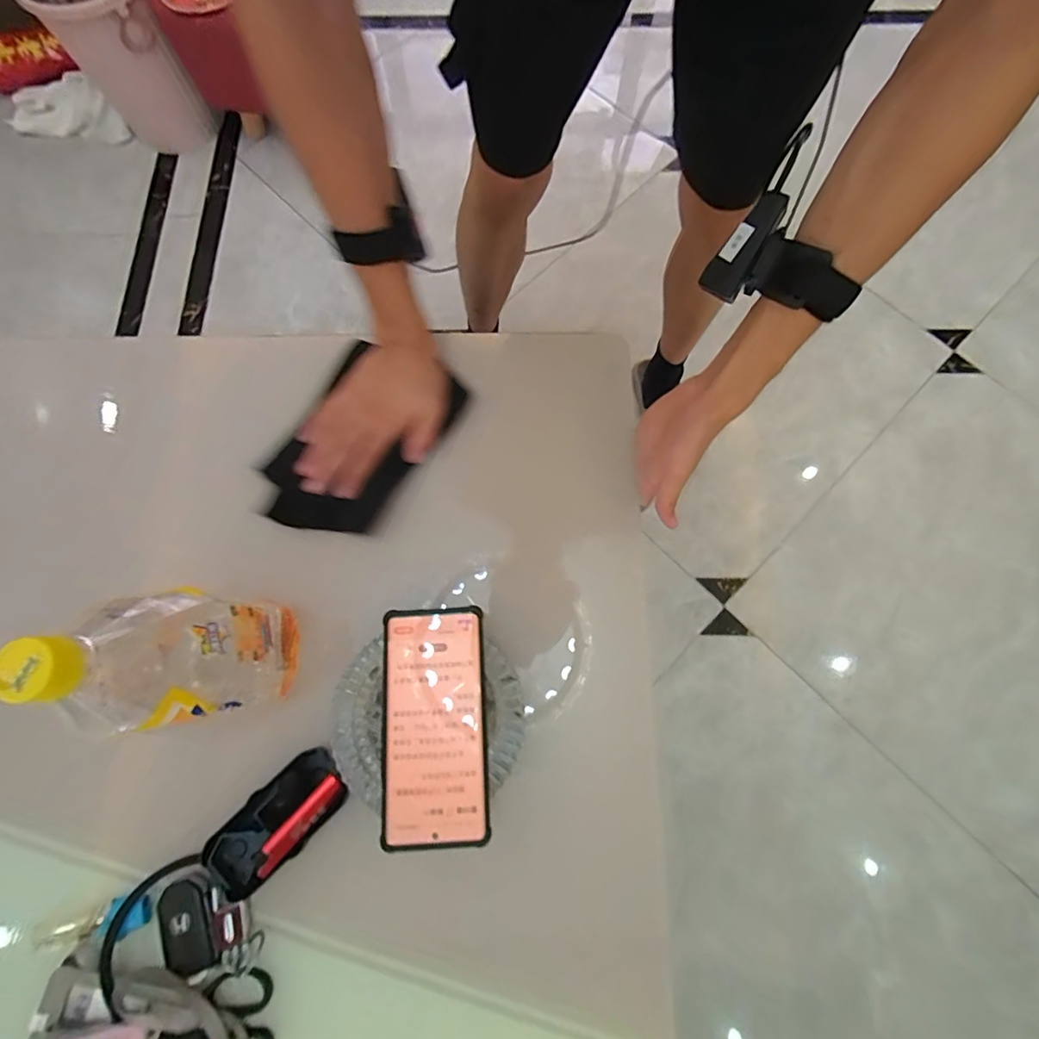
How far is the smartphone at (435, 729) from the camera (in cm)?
37.6
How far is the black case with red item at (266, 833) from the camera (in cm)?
37.7
